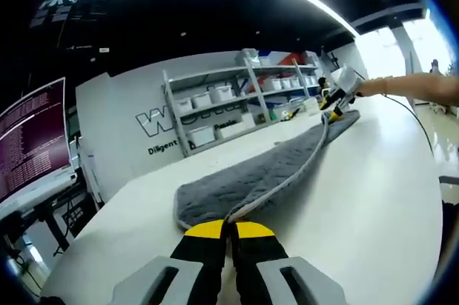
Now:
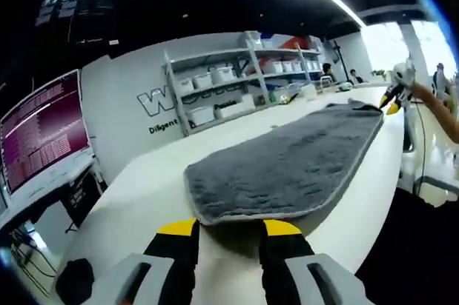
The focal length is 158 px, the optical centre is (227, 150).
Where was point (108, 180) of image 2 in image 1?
[107, 200]
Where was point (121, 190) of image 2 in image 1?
[111, 216]
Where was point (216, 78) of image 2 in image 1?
[215, 97]
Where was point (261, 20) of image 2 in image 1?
[258, 37]
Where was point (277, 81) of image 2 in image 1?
[277, 99]
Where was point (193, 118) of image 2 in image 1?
[192, 138]
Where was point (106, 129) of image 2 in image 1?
[104, 148]
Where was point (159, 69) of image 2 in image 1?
[157, 89]
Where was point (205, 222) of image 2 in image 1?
hidden
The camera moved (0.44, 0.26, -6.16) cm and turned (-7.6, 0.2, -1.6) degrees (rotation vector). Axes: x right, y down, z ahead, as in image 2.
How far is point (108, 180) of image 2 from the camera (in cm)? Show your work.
Match in image 1: (107, 200)
Lens distortion: too large to triangulate
Depth by eye ≈ 211.7 cm
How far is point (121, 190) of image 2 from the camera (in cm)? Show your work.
Match in image 1: (111, 216)
Lens distortion: too large to triangulate
Depth by eye ≈ 38.9 cm
